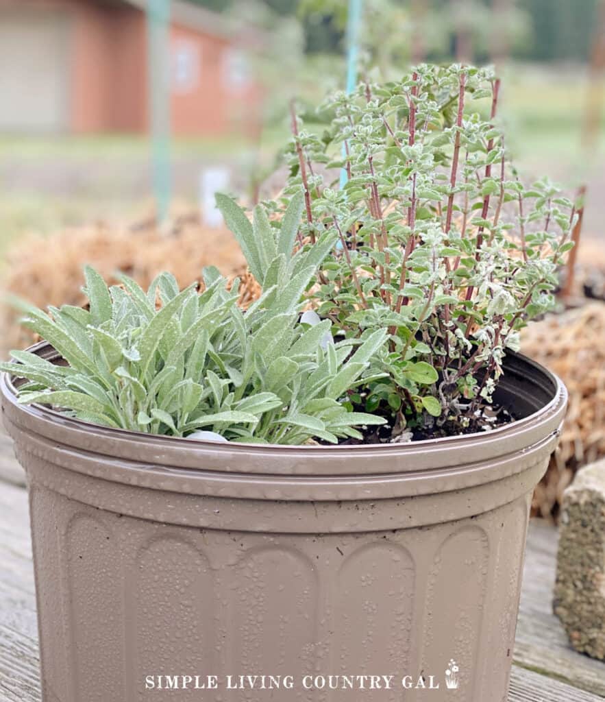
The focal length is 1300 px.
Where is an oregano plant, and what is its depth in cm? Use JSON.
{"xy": [427, 241], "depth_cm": 87.4}
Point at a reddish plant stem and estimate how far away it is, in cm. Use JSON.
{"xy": [412, 206], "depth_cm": 89.5}
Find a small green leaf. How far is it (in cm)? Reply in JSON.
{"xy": [97, 296], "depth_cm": 90.6}
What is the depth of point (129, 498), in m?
0.816
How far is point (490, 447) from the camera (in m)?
0.822
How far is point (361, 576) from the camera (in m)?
0.822
